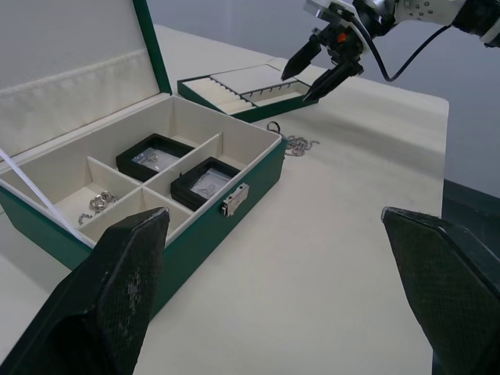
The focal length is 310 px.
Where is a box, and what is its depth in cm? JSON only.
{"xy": [96, 97], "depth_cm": 32.4}
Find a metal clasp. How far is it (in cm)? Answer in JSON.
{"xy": [235, 199], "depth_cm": 26.4}
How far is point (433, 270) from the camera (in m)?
0.075
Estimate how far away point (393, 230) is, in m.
0.093
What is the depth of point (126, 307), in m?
0.067
